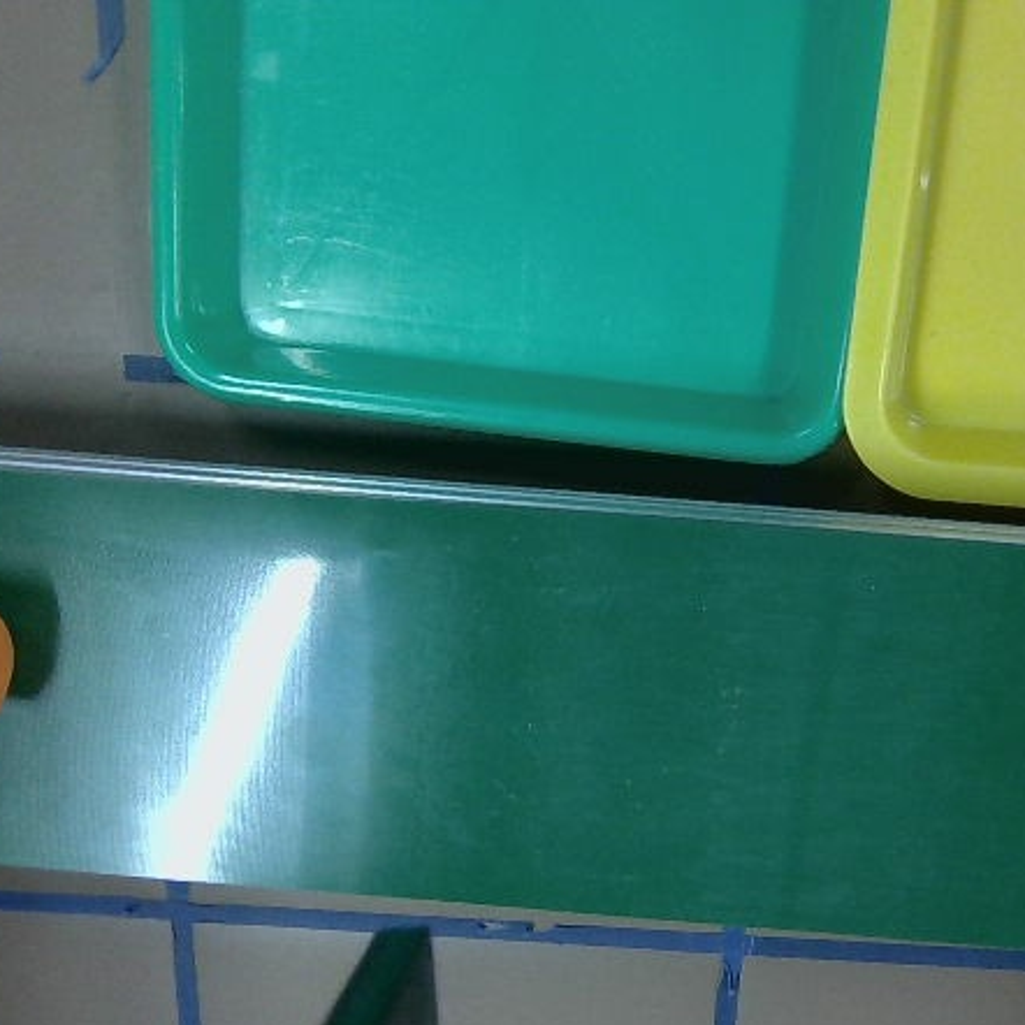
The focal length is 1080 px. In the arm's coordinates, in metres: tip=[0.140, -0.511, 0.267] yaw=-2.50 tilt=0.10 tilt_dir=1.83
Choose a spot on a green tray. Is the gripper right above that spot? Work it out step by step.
Green tray: pixel (569, 219)
Where the gripper would land: (733, 611)
Gap right in the image ~ -0.056 m
Gap up in the image ~ 0.132 m
Image right, in the arm's axes = (cos(yaw), sin(yaw)) = (cos(-2.50), sin(-2.50)) = (-0.801, -0.598)
Image up, in the arm's axes = (-sin(yaw), cos(yaw)) = (0.598, -0.801)
Move = gap right * image right + gap up * image up = -0.056 * (-0.801, -0.598) + 0.132 * (0.598, -0.801) = (0.124, -0.072) m
Goal = tip + move = (0.140, -0.511) + (0.124, -0.072) = (0.264, -0.583) m
Length of the move = sqrt(0.124**2 + (-0.072)**2) = 0.143 m
Lined up (within 0.02 m)? 0.143 >= 0.02, so no
